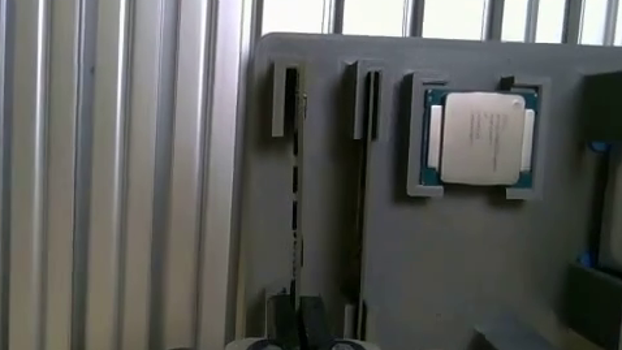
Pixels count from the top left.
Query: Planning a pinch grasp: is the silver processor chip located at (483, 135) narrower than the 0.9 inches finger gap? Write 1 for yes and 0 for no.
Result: 0
